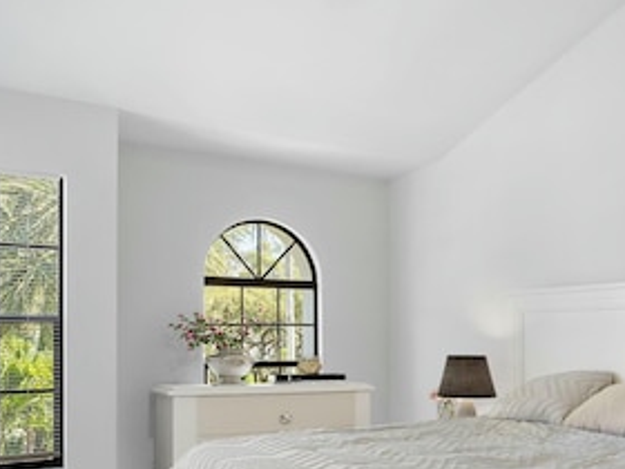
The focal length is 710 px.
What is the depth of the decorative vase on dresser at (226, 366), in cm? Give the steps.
Edges: (205, 364), (253, 364)
True size ~ 29.8 cm
Apparent size = 253 - 205 = 48 px
Distance from the camera = focal length * true size / apparent size = 710 * 29.8 / 48 = 440.8 cm
